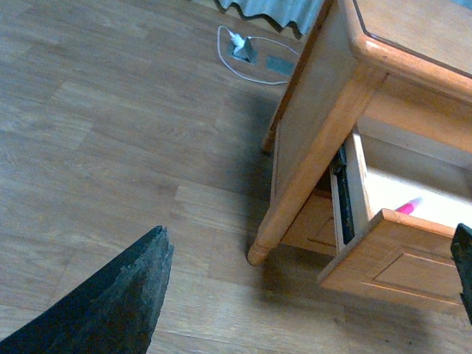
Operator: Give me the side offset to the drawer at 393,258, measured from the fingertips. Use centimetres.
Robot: 11.7 cm to the right
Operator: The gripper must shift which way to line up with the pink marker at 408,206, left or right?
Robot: right
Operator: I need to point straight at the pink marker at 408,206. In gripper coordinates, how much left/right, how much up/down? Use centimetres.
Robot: 19.1 cm to the right; 22.7 cm down
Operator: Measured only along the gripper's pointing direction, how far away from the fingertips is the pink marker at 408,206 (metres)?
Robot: ~0.334 m
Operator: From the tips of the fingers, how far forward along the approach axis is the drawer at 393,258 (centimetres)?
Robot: ~18.7 cm
